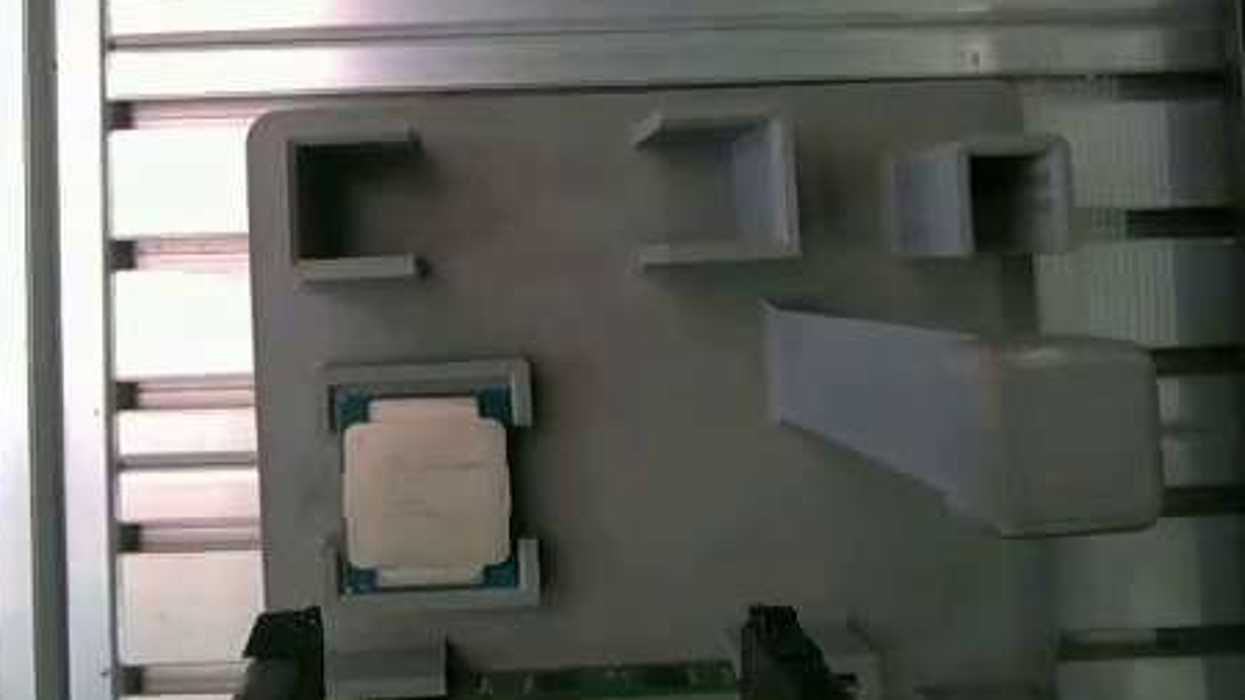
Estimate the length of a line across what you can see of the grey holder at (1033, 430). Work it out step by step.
True size ≈ 2.7 cm
Opposite edges: (952, 507), (970, 337)
Apparent size = √((970 − 952)² + (507 − 337)²) = 171 px
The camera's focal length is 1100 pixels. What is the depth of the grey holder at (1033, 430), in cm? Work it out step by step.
Distance from the camera = focal length × true size / apparent size = 1100 × 2.7 / 171 = 17.4 cm
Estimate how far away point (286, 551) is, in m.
0.30
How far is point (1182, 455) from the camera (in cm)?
31.0
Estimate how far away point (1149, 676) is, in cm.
30.7
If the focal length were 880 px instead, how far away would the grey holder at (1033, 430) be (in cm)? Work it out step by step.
Distance from the camera = focal length × true size / apparent size = 880 × 2.7 / 171 = 13.9 cm
